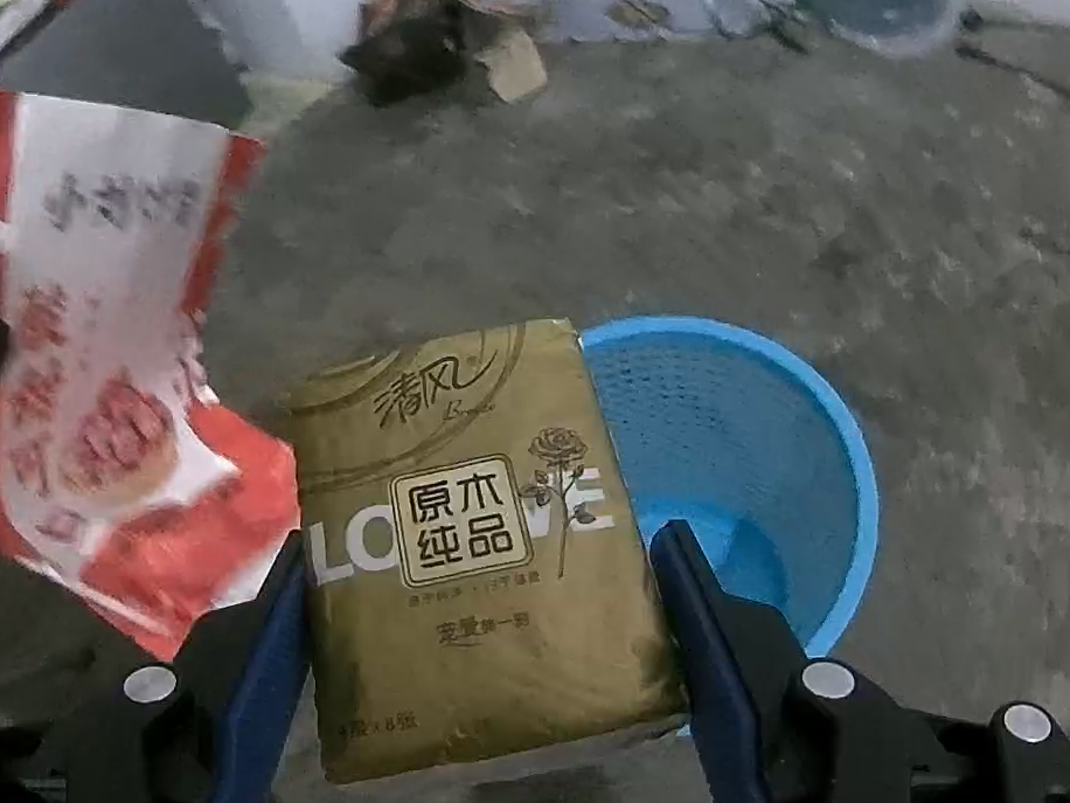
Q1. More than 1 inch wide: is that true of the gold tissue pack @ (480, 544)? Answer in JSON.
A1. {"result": true}

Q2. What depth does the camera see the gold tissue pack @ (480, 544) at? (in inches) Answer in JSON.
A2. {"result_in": 4.0}

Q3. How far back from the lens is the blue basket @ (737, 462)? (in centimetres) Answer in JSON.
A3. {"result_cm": 50.8}

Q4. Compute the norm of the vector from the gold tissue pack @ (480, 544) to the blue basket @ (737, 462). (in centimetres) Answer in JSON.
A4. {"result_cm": 45.0}

